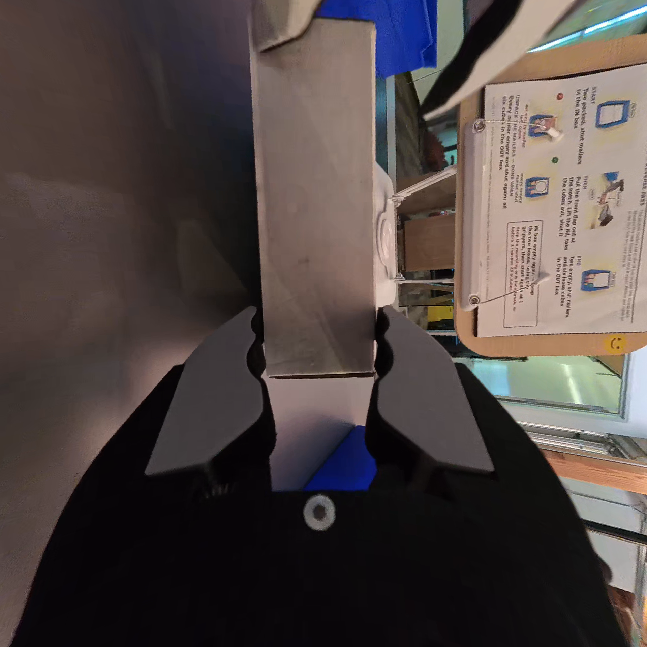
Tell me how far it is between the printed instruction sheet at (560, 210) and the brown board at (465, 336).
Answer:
Looks like 176 mm.
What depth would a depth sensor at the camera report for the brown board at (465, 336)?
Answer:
About 350 mm from the camera.
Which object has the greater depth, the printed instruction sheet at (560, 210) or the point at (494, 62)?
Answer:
I think the printed instruction sheet at (560, 210).
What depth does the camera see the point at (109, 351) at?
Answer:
It's roughly 118 mm from the lens.
